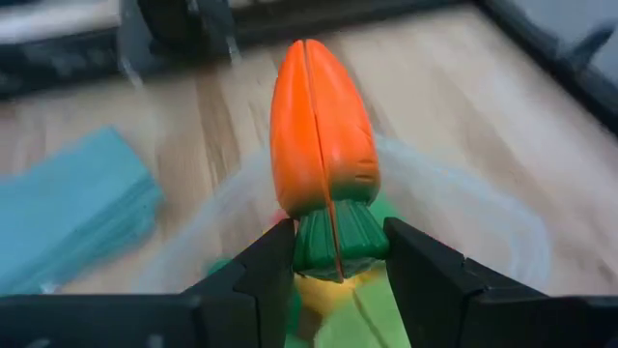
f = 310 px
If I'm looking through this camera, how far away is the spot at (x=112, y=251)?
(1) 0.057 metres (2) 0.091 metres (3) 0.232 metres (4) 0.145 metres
3
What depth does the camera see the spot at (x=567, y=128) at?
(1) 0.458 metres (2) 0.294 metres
2
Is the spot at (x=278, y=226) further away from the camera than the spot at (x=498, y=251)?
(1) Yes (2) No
2
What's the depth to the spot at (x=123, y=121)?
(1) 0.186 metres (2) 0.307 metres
2
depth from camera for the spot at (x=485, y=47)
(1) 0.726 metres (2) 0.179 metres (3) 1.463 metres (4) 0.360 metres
4
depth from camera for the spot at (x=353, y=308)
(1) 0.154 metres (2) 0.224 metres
1
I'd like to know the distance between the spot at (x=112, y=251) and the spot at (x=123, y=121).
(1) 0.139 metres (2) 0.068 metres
1
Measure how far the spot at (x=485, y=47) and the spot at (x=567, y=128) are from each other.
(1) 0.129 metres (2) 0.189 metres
1
